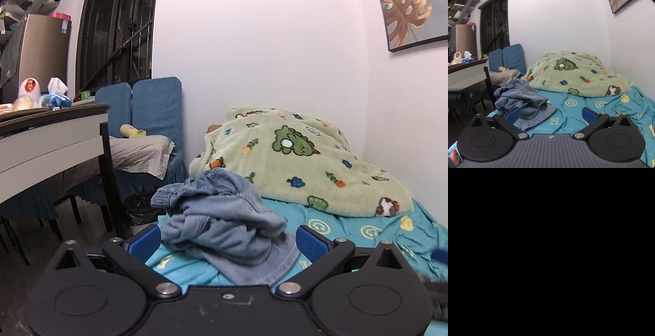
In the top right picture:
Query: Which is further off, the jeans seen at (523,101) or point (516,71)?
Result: point (516,71)
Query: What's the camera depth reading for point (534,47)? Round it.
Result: 125 cm
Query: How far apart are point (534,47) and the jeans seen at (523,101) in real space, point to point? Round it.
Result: 103 cm
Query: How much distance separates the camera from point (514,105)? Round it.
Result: 39 cm
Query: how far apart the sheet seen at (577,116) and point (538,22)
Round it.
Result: 125 cm
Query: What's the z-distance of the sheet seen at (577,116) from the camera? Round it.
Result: 41 cm
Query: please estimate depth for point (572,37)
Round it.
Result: 112 cm
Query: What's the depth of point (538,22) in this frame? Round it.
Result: 112 cm
